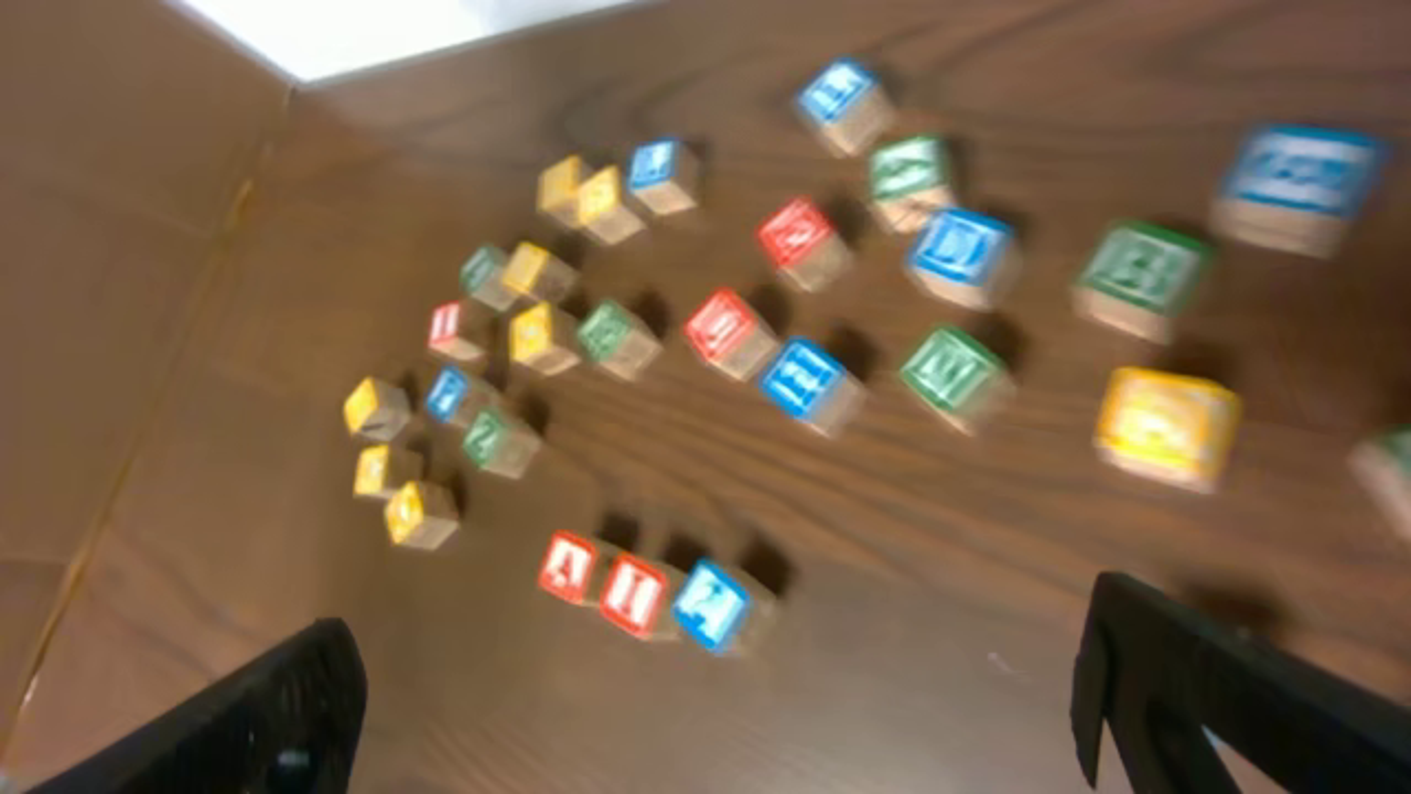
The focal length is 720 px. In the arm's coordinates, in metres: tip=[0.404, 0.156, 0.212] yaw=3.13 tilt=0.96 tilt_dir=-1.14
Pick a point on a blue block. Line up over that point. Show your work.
Blue block: pixel (713, 603)
Where the gripper would land: (1006, 689)
Gap right in the picture: about -0.110 m
Gap up in the picture: about 0.034 m
Picture right, in the arm's axes = (cos(yaw), sin(yaw)) = (cos(3.13), sin(3.13)) = (-1.000, 0.012)
Picture up, in the arm's axes = (-sin(yaw), cos(yaw)) = (-0.012, -1.000)
Move = gap right * picture right + gap up * picture up = -0.110 * (-1.000, 0.012) + 0.034 * (-0.012, -1.000) = (0.110, -0.035) m
Goal = tip + move = (0.404, 0.156) + (0.110, -0.035) = (0.514, 0.121) m
Length of the move = sqrt(0.110^2 + (-0.035)^2) = 0.115 m
Lined up before moving (within 0.02 m)? 0.115 >= 0.02, so no
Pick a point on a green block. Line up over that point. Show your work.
Green block: pixel (1149, 263)
Where the gripper would land: (1006, 689)
Gap right in the picture: about 0.076 m
Gap up in the picture: about 0.142 m
Picture right, in the arm's axes = (cos(yaw), sin(yaw)) = (cos(3.13), sin(3.13)) = (-1.000, 0.012)
Picture up, in the arm's axes = (-sin(yaw), cos(yaw)) = (-0.012, -1.000)
Move = gap right * picture right + gap up * picture up = 0.076 * (-1.000, 0.012) + 0.142 * (-0.012, -1.000) = (-0.078, -0.141) m
Goal = tip + move = (0.404, 0.156) + (-0.078, -0.141) = (0.326, 0.015) m
Length of the move = sqrt((-0.078)^2 + (-0.141)^2) = 0.161 m
Lined up before moving (within 0.02 m)? 0.161 >= 0.02, so no
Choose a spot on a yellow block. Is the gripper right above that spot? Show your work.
Yellow block: pixel (532, 329)
Where the gripper would land: (1006, 689)
Gap right in the picture: about -0.233 m
Gap up in the picture: about 0.199 m
Picture right, in the arm's axes = (cos(yaw), sin(yaw)) = (cos(3.13), sin(3.13)) = (-1.000, 0.012)
Picture up, in the arm's axes = (-sin(yaw), cos(yaw)) = (-0.012, -1.000)
Move = gap right * picture right + gap up * picture up = -0.233 * (-1.000, 0.012) + 0.199 * (-0.012, -1.000) = (0.231, -0.202) m
Goal = tip + move = (0.404, 0.156) + (0.231, -0.202) = (0.635, -0.046) m
Length of the move = sqrt(0.231^2 + (-0.202)^2) = 0.307 m
Lined up (within 0.02 m)? 0.307 >= 0.02, so no
